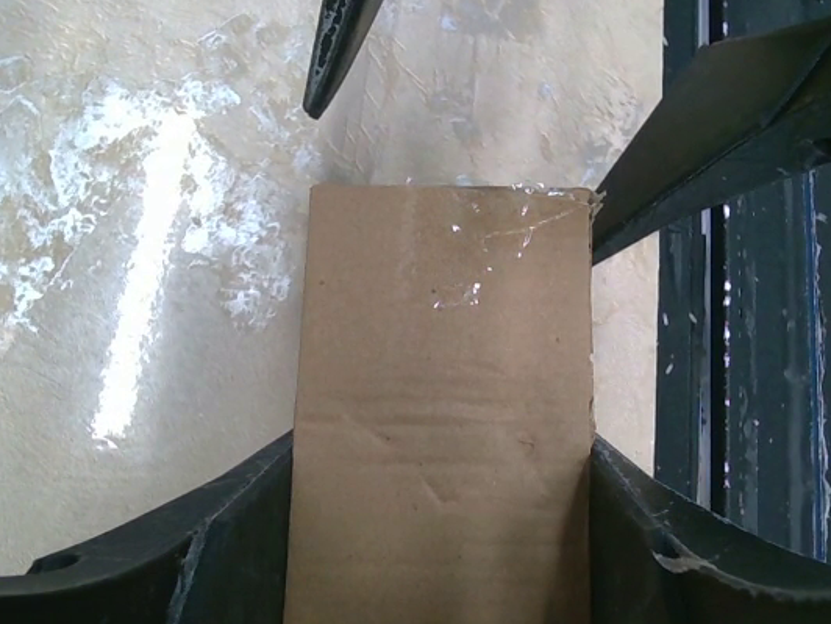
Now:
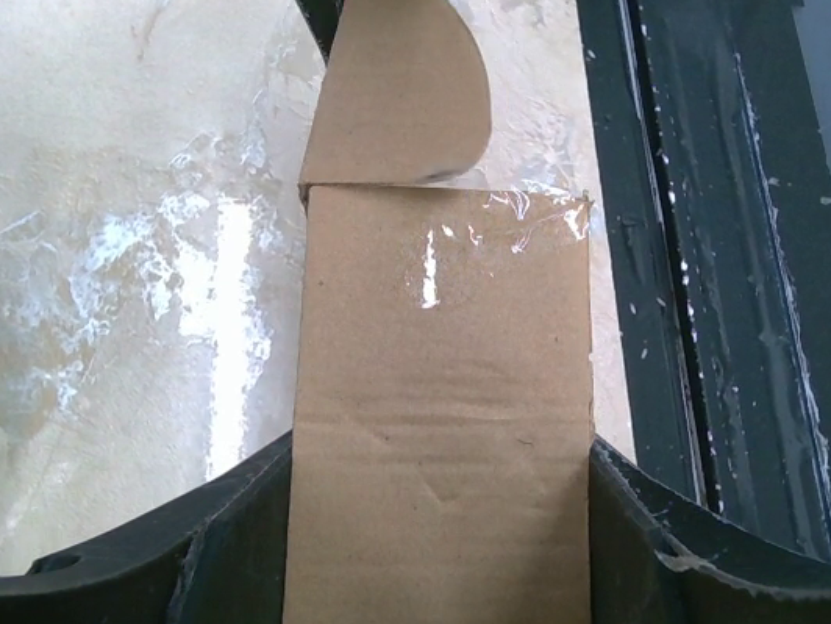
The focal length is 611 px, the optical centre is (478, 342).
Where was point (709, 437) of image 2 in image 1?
[726, 468]
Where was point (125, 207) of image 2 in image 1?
[136, 79]
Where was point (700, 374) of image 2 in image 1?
[726, 401]
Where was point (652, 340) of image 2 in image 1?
[678, 355]
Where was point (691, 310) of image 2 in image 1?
[727, 333]
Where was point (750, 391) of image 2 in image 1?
[769, 427]
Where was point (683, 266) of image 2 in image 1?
[726, 286]
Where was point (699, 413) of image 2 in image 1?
[717, 441]
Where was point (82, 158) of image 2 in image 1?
[87, 4]
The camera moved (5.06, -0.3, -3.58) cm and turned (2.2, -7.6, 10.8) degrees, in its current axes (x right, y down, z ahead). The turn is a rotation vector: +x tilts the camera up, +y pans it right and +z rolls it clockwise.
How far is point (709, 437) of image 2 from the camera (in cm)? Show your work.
Same point in image 1: (726, 468)
Lens distortion: small
With the camera's turn undone = (726, 468) rotated by (-2.2, 7.6, -10.8) degrees = (852, 442)
Disparity in x = 852 - 709 = 143 px
Pixels from centre = 852 - 478 = 374 px
Depth = (focal length * move right - pixels from centre * move ahead) / disparity = (611 * 5.06 - 374 * (-3.58)) / 143 = (3091.66 - (-1338.92)) / 143 = 4430.58 / 143 = 31.0 cm
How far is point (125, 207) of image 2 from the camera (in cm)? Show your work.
Same point in image 1: (136, 79)
Lens distortion: small
With the camera's turn undone = (136, 79) rotated by (-2.2, 7.6, -10.8) degrees = (202, 178)
Disparity in x = 202 - 125 = 77 px
Pixels from centre = 202 - 478 = -276 px
Depth = (focal length * move right - pixels from centre * move ahead) / disparity = (611 * 5.06 - (-276) * (-3.58)) / 77 = (3091.66 - 988.08) / 77 = 2103.58 / 77 = 27.3 cm
